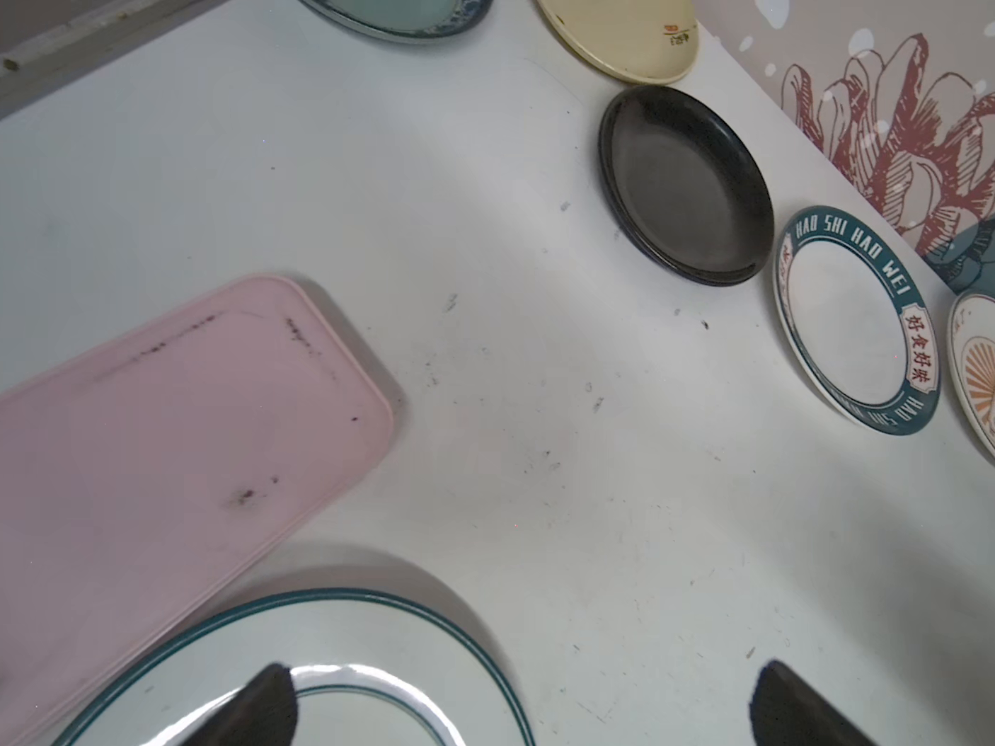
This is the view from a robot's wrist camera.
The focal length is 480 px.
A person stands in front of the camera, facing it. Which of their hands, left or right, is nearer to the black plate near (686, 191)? left
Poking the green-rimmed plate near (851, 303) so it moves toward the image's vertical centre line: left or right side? right
